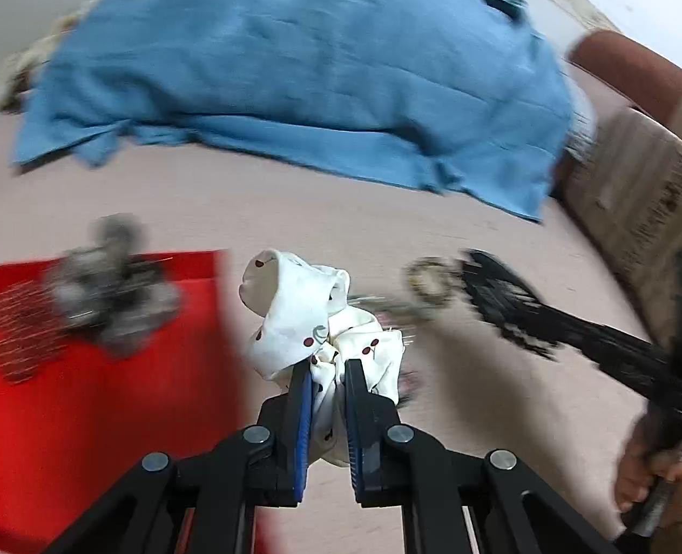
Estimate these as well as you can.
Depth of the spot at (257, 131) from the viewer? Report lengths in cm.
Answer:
44.2 centimeters
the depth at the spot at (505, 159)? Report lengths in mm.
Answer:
544 millimeters
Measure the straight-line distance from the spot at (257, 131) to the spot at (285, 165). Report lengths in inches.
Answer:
2.9 inches
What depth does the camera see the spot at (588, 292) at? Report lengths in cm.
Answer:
44.3 centimeters
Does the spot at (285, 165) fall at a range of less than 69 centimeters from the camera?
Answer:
Yes
